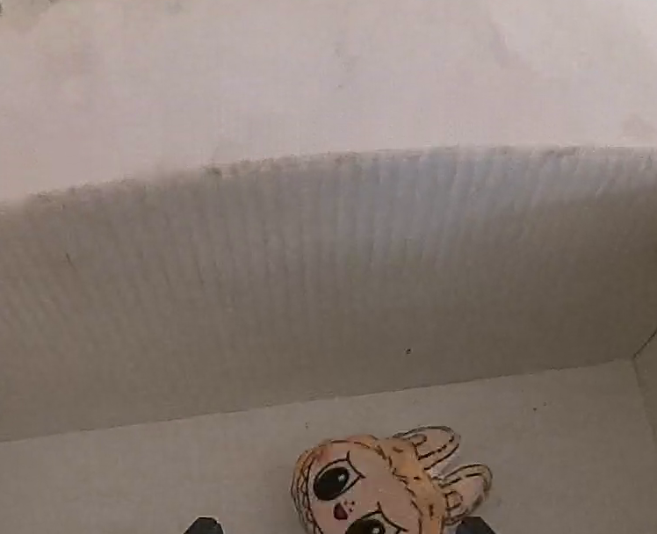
From the viewpoint of this photo, point (79, 14) is 0.365 m away.
From the viewpoint of this photo, point (353, 508) is 0.173 m away.
From the viewpoint of this photo, point (112, 101) is 0.316 m away.
From the viewpoint of this photo, point (229, 518) is 0.198 m away.
From the viewpoint of this photo, point (399, 426) is 0.217 m away.
From the viewpoint of this photo, point (633, 347) is 0.222 m away.
